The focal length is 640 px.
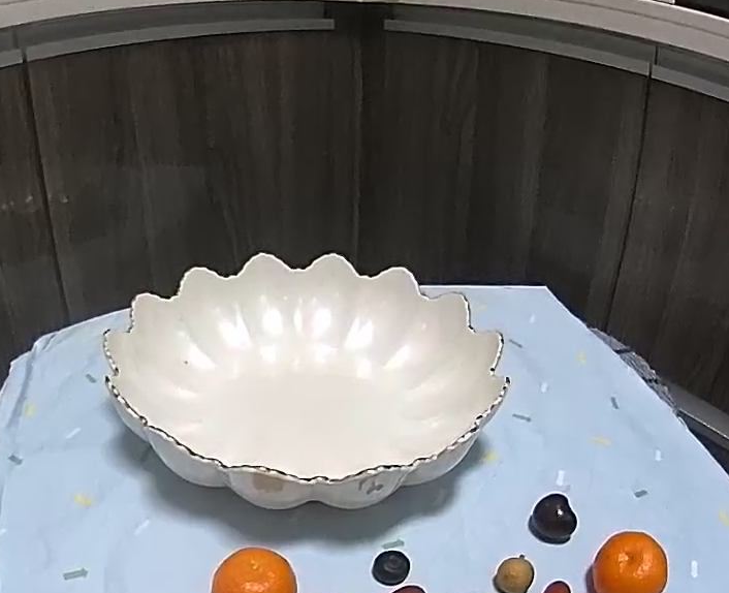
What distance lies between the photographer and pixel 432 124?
77.3 cm

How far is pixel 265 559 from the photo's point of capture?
11.93 inches

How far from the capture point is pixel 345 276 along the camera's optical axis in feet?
1.83

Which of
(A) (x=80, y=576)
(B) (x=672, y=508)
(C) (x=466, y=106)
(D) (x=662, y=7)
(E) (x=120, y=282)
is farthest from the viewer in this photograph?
(C) (x=466, y=106)

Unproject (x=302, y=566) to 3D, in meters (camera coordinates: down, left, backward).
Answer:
(0.154, 0.033, -0.340)

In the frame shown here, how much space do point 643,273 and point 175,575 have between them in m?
0.55

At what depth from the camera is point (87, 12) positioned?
508 millimetres

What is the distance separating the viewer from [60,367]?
1.618ft

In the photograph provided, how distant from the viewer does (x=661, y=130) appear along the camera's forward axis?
22.81 inches

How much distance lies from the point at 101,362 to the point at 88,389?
4.1cm

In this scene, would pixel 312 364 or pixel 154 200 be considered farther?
pixel 154 200

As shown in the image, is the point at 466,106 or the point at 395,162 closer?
the point at 466,106

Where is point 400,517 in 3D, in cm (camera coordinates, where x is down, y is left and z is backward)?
(13.7, -2.5, -38.4)

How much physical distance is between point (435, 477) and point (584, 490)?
12.4 cm

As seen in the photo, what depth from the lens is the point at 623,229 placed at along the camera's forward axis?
64.2cm

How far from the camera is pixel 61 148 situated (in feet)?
1.81

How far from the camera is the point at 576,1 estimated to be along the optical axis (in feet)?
1.87

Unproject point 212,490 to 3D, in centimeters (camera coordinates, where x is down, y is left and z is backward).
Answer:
(12.4, 9.7, -38.7)

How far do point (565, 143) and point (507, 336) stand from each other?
0.755ft

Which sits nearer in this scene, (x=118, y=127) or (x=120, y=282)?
(x=118, y=127)

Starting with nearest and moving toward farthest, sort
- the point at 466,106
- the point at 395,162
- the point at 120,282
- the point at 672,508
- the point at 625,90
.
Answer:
the point at 672,508 → the point at 625,90 → the point at 120,282 → the point at 466,106 → the point at 395,162

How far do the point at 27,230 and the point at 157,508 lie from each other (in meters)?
0.34

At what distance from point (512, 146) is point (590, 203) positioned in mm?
109
